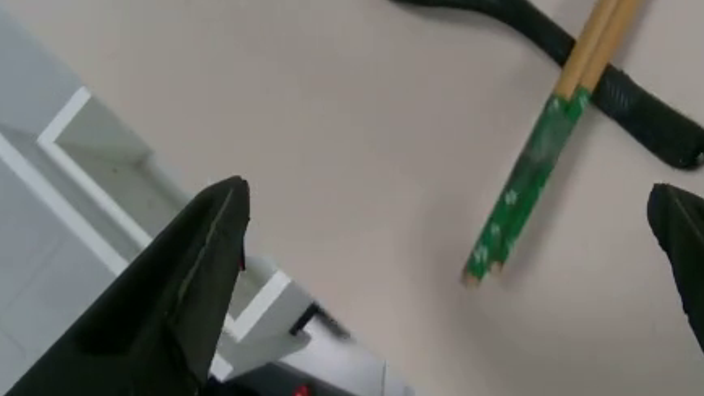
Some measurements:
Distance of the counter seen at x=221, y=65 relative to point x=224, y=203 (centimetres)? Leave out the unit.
18.6
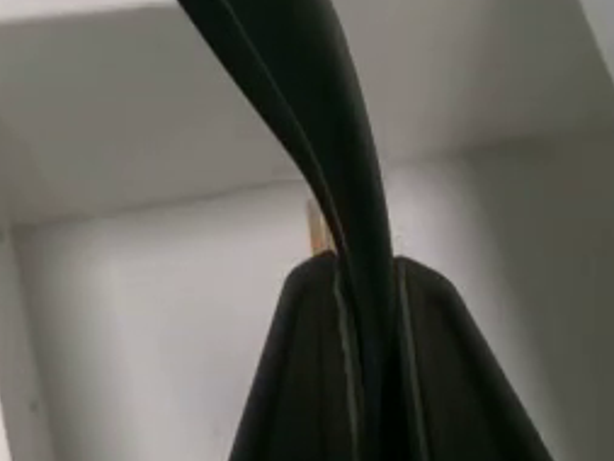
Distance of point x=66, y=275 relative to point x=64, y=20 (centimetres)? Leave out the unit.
13.4
